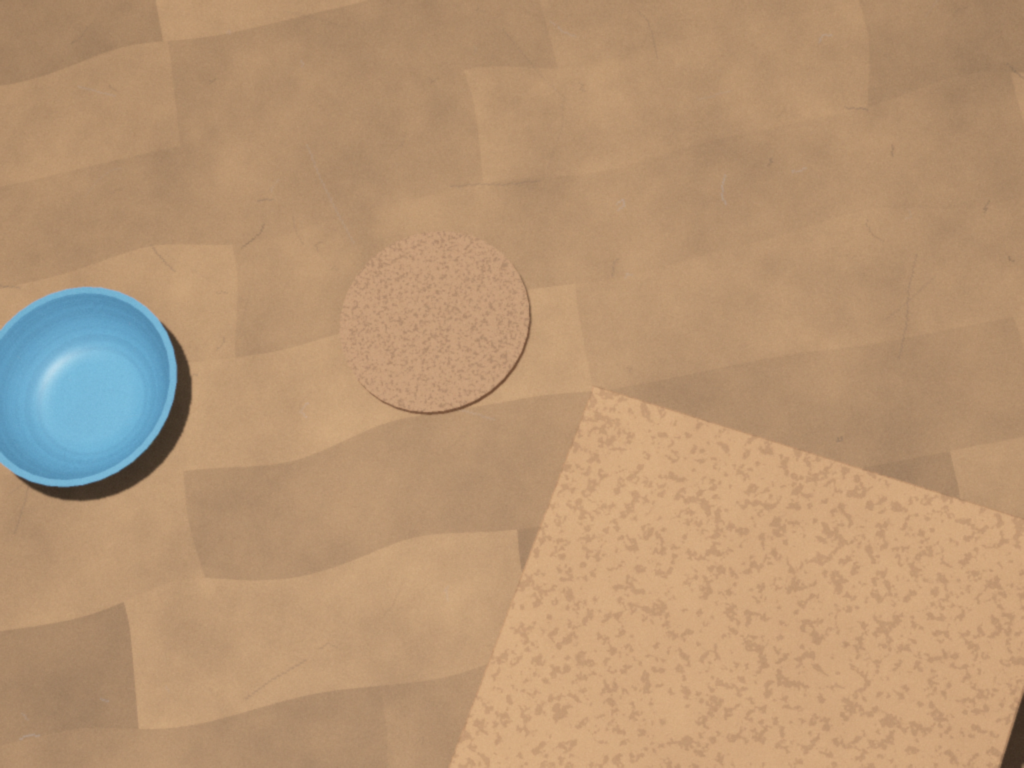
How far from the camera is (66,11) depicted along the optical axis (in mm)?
1019

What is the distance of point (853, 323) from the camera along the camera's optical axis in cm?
90.2

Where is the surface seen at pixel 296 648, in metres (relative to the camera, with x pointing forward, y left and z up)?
(0.895, 0.092, -0.113)

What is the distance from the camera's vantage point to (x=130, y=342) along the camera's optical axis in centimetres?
94.6

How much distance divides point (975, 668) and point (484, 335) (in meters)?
0.257

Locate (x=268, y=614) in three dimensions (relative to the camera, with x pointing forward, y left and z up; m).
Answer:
(0.902, 0.104, -0.099)

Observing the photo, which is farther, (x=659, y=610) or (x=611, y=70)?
(x=611, y=70)

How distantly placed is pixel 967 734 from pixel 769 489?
0.124 meters

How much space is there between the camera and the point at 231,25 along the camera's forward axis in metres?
1.001

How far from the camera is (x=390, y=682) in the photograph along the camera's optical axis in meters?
0.884

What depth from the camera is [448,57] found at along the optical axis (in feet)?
3.202

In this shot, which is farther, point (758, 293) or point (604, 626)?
point (758, 293)

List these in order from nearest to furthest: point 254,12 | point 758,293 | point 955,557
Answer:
point 955,557 → point 758,293 → point 254,12

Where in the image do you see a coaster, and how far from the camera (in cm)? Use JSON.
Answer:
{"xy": [435, 322], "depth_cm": 92.9}

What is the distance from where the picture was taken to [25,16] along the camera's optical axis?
1022 mm

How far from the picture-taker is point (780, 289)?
2.993ft

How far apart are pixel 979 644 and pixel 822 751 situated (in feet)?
0.243

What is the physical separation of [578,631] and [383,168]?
0.246m
